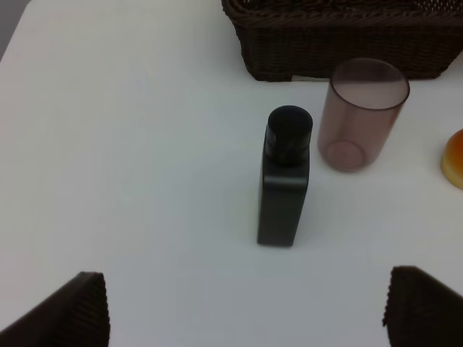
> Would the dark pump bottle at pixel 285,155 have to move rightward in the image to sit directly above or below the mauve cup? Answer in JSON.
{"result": "yes"}
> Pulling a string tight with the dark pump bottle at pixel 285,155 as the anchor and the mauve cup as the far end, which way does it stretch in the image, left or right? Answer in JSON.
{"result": "right"}
